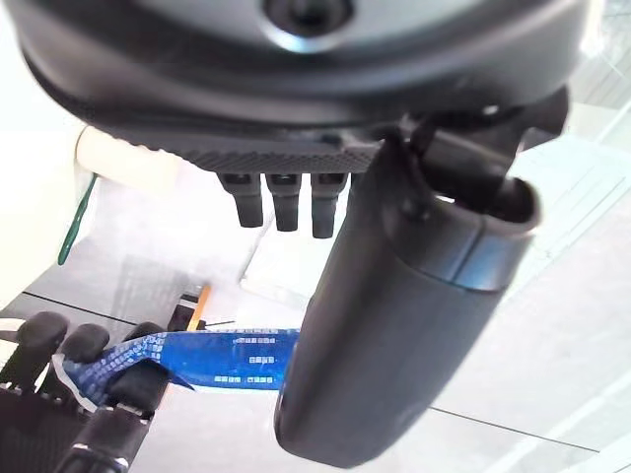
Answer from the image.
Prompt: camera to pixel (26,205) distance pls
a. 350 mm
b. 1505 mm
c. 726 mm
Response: a. 350 mm

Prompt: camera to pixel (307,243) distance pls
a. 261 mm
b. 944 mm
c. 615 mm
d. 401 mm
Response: c. 615 mm

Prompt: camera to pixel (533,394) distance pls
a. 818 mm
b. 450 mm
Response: a. 818 mm

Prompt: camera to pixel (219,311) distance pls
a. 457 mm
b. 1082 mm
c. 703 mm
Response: c. 703 mm

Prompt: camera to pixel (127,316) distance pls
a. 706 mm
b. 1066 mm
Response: a. 706 mm

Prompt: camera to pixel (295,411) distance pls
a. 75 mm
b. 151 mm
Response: a. 75 mm

